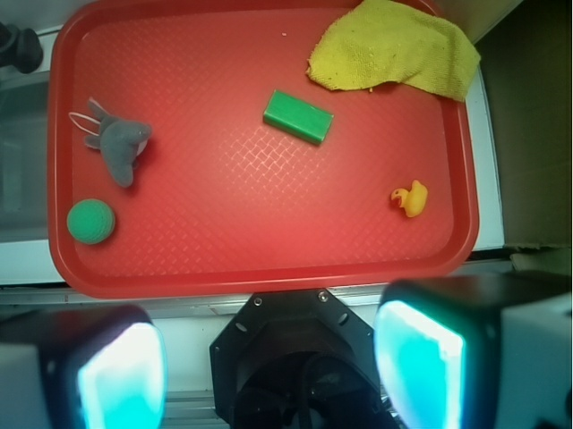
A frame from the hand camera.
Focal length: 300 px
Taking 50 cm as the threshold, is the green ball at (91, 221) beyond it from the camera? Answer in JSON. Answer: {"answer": false}
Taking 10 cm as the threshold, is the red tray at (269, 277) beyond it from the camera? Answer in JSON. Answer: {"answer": true}
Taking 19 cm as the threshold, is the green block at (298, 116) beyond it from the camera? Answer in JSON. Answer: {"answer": true}
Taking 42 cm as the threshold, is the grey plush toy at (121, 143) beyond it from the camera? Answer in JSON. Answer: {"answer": false}
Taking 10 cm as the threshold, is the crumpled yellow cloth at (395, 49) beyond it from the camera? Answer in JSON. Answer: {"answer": true}
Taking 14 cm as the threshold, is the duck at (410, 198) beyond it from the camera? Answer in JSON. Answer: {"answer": true}
